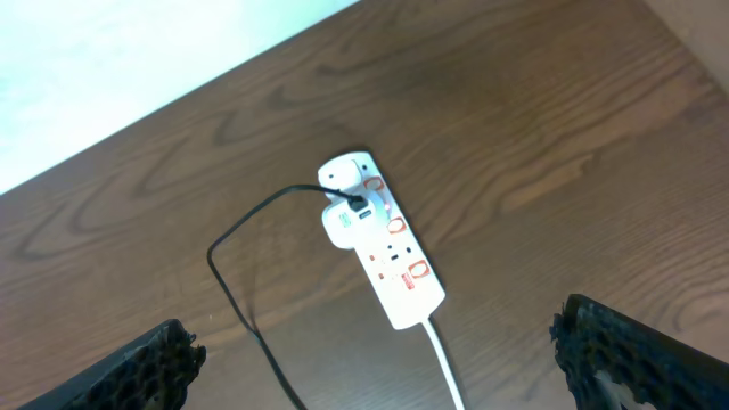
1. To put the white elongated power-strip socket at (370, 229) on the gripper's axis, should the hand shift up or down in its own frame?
down
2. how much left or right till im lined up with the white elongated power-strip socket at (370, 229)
right by 0.8 cm
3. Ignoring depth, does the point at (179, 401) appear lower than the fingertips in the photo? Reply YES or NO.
YES
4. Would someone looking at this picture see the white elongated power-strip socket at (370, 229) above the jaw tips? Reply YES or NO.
YES
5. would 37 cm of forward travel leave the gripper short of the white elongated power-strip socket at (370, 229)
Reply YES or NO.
NO
